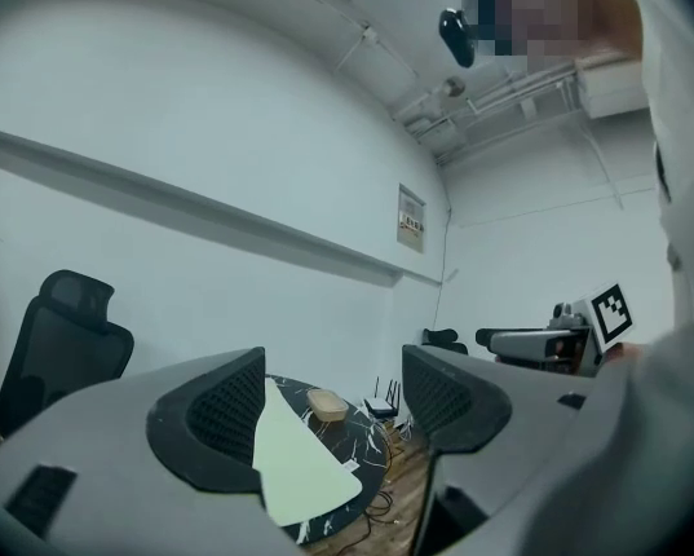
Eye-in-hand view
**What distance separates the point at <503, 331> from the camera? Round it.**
Approx. 0.2 m.

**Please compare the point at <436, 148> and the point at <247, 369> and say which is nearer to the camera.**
The point at <247, 369>.

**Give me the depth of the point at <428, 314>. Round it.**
Approx. 1.8 m.

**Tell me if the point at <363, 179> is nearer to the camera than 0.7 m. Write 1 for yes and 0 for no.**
0

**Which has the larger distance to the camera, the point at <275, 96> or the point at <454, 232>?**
The point at <454, 232>.

